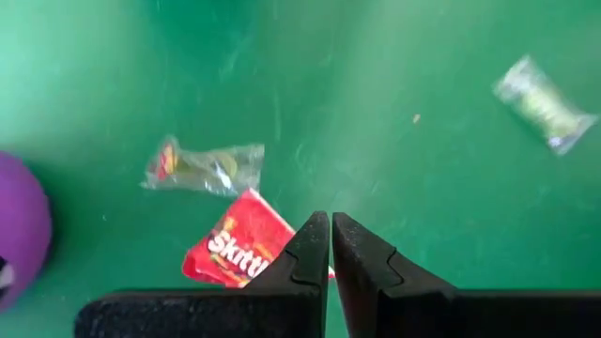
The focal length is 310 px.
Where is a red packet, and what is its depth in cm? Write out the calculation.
Location: (232, 254)
Edges: (206, 282), (273, 210)
Apparent size = sqrt((273 - 206)^2 + (282 - 210)^2) = 98 px
True size: about 6.5 cm
Distance from the camera = focal length * true size / apparent size = 310 * 6.5 / 98 = 20.6 cm
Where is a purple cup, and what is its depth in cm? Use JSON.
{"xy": [25, 224], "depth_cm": 16.3}
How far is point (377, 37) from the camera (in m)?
0.250
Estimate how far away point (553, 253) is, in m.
0.237
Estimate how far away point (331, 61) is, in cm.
24.3
